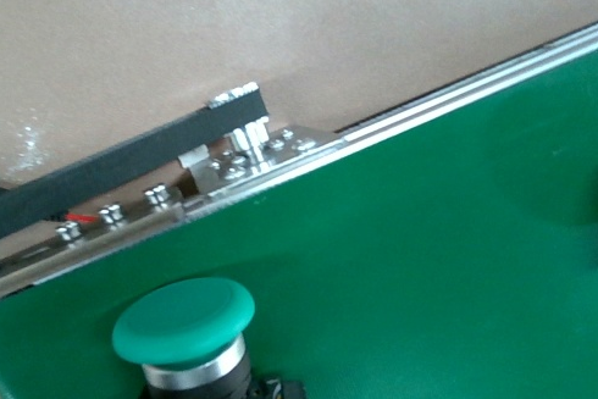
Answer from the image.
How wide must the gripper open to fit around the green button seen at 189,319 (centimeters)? 4 centimeters
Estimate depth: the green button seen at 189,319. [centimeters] 13 centimeters
